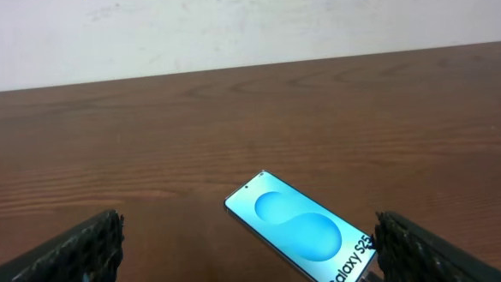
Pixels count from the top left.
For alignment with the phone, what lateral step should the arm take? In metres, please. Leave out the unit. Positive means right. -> +0.064
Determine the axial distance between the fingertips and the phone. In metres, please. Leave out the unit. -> 0.114
